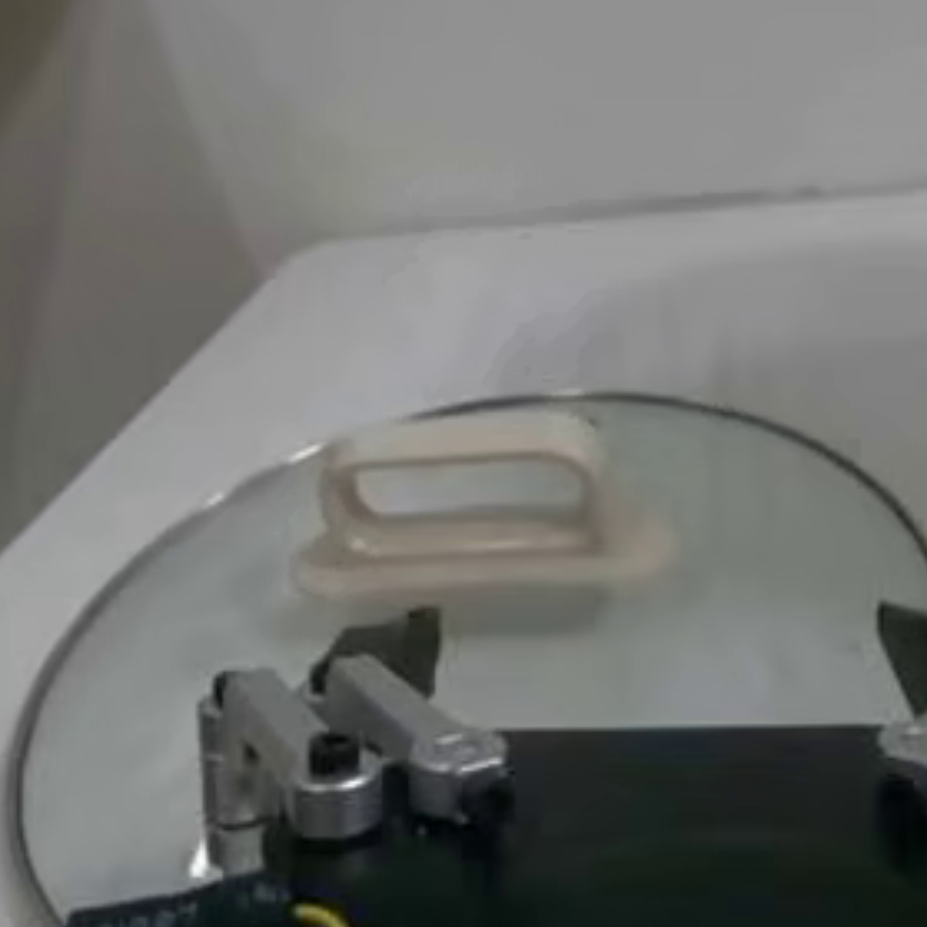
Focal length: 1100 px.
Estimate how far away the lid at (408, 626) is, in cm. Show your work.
True span ≈ 28.5 cm
Endpoints: (20, 719), (902, 508)
Apparent span = √((902 - 20)² + (719 - 508)²) = 907 px
Distance = focal length × true span / apparent span = 1100 × 28.5 / 907 = 34.6 cm
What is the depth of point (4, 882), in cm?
27.5
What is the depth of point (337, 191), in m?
0.705
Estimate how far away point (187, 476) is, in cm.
45.4
